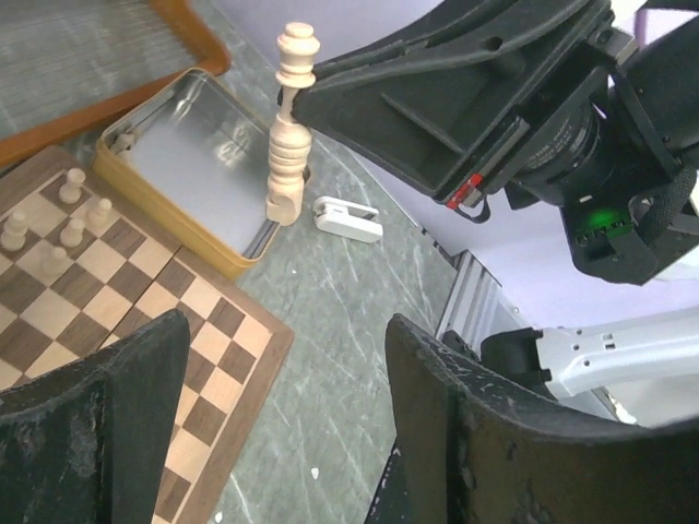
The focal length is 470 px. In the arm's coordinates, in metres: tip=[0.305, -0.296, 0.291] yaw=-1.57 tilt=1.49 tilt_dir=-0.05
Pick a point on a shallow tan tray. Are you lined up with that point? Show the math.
Shallow tan tray: at (181, 142)
Where the gripper would land, going straight down: (79, 460)
Offset right in the image ≈ 0.019 m
Offset up in the image ≈ 0.340 m
Image right, in the arm's axes = (cos(yaw), sin(yaw)) = (cos(-1.57), sin(-1.57)) = (0.001, -1.000)
Image up, in the arm's axes = (-sin(yaw), cos(yaw)) = (1.000, 0.001)
Move = offset right × image right + offset up × image up = 0.019 × (0.001, -1.000) + 0.340 × (1.000, 0.001) = (0.340, -0.019) m
New position = tip + move = (0.305, -0.296) + (0.340, -0.019) = (0.645, -0.315) m
Distance to move = √(0.340² + (-0.019)²) = 0.341 m
Lined up (within 0.02 m)? 0.341 ≥ 0.02, so no
